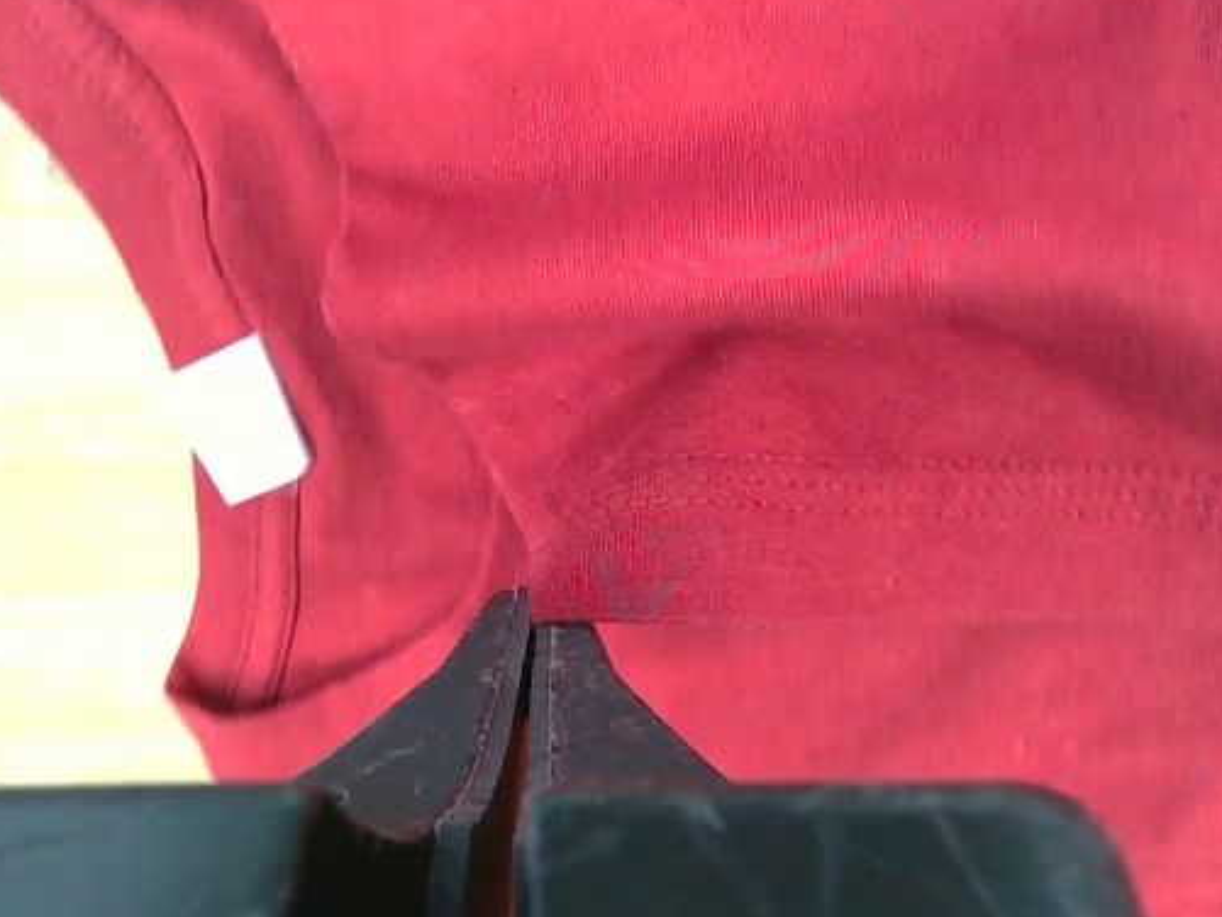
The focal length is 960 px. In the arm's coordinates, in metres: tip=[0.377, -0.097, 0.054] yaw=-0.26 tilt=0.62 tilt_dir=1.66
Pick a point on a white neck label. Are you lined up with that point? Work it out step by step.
White neck label: at (242, 425)
Where the gripper would land if lowered straight down: (579, 553)
Gap right in the picture ≈ -0.067 m
Gap up in the picture ≈ 0.020 m
Picture right, in the arm's axes = (cos(yaw), sin(yaw)) = (cos(-0.26), sin(-0.26)) = (0.966, -0.257)
Picture up, in the arm's axes = (-sin(yaw), cos(yaw)) = (0.257, 0.966)
Move = gap right · picture right + gap up · picture up = -0.067 · (0.966, -0.257) + 0.020 · (0.257, 0.966) = (-0.060, 0.037) m
Goal = tip + move = (0.377, -0.097) + (-0.060, 0.037) = (0.317, -0.060) m
Length of the move = √((-0.060)² + 0.037²) = 0.070 m
Lined up (within 0.02 m)? 0.070 ≥ 0.02, so no
